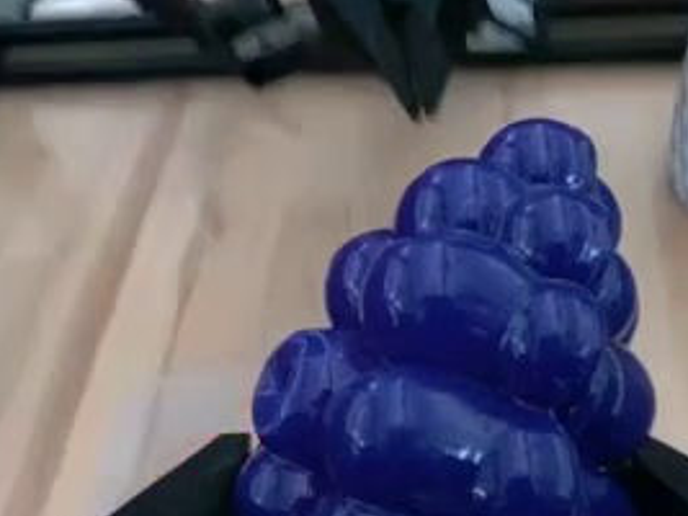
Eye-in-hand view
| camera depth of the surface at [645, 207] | 52 cm |
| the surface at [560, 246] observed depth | 10 cm |
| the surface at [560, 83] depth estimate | 61 cm |
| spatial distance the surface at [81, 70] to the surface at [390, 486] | 65 cm |
